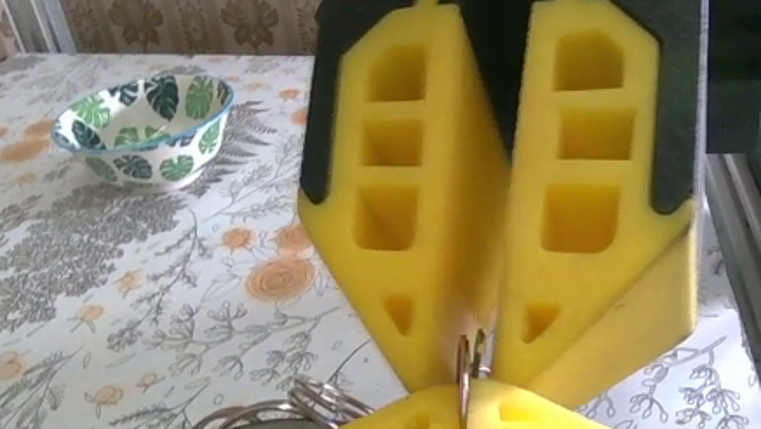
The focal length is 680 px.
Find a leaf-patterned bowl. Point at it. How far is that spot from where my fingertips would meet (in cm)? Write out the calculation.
Where the fingertips would meet: pixel (466, 417), depth ≈ 9.4 cm
Leaf-patterned bowl: pixel (178, 114), depth ≈ 52.9 cm
Ahead = object depth - fingertip depth = 52.9 - 9.4 = 43.5 cm
Right of the fingertips ≈ -21.7 cm
Down from the fingertips ≈ -7.7 cm
Distance = √(ahead² + right² + down²) = √(43.5² + (-21.7)² + (-7.7)²) = 49.2 cm
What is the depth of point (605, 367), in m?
0.095
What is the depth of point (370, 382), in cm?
32.5
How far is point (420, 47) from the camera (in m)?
0.110
